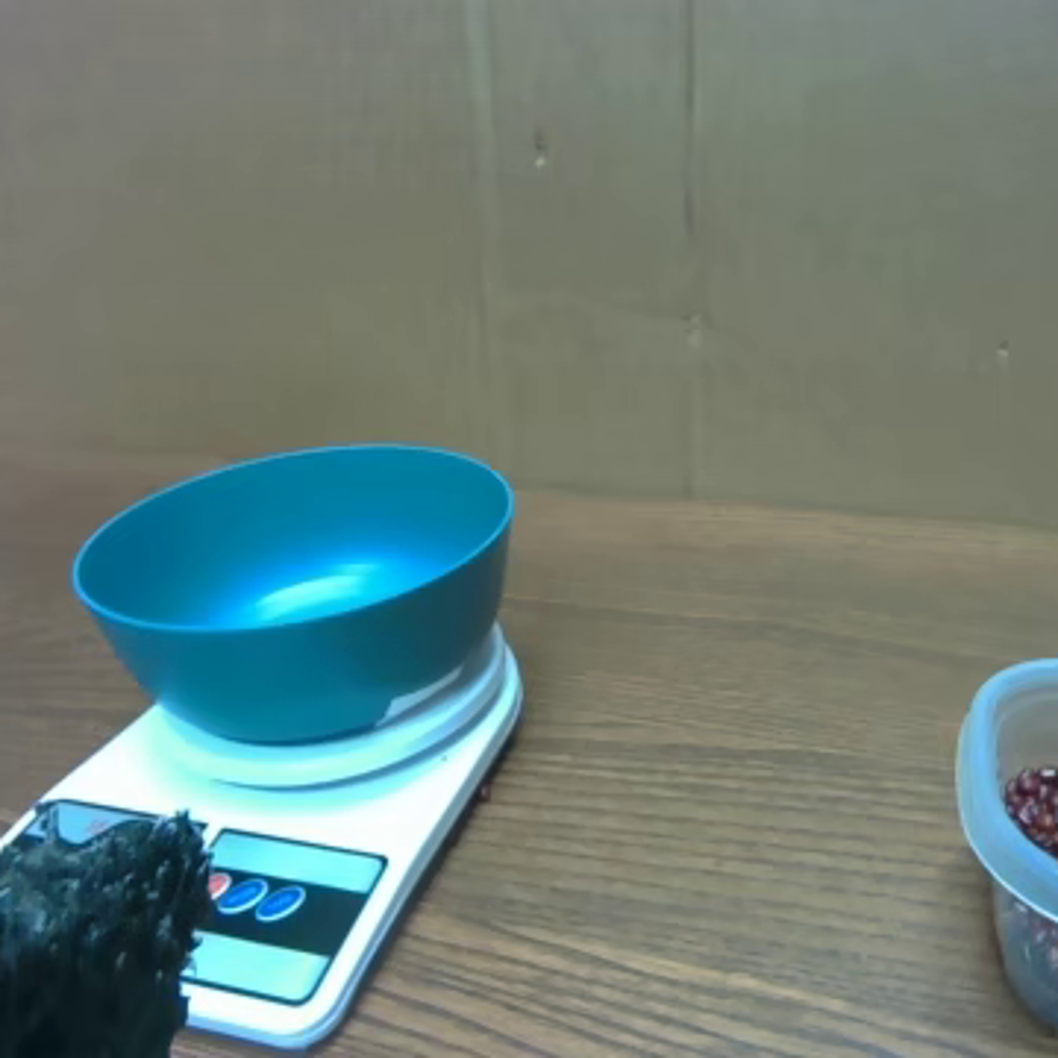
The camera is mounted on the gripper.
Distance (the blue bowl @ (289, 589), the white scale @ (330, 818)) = 0.145 m
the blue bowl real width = 0.136 m
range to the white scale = 0.341 m
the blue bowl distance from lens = 0.450 m
